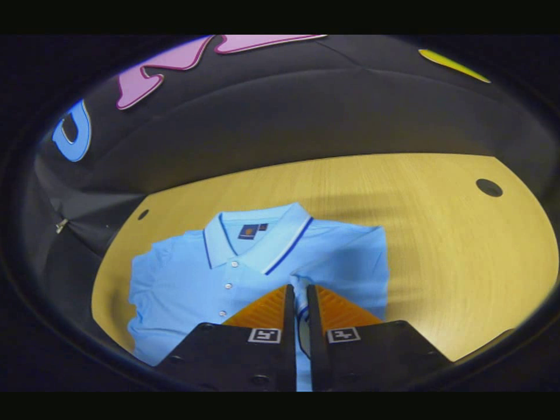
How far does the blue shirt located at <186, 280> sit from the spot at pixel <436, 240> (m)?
Best guess: 0.374 metres.
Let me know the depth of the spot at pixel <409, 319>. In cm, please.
Around 12.8 centimetres.
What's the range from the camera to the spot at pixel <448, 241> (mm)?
Around 175 millimetres.
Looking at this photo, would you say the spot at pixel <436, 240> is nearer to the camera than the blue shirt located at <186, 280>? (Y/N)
Y
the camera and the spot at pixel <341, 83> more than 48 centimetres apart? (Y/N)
N
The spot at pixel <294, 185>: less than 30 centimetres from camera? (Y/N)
N
